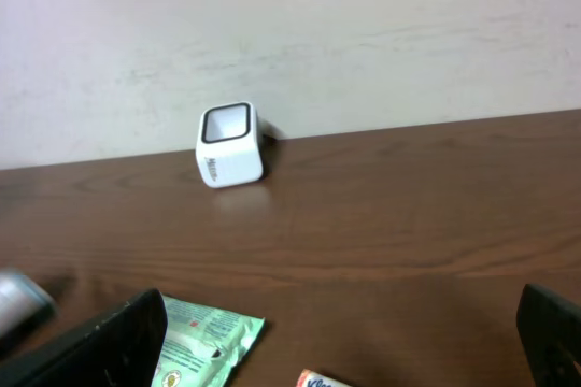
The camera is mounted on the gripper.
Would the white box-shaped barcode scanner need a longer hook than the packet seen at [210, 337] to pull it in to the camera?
yes
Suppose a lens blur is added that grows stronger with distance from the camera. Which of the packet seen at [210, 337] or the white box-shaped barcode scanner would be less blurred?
the packet
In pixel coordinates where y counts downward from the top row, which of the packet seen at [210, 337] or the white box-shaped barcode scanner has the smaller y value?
the white box-shaped barcode scanner
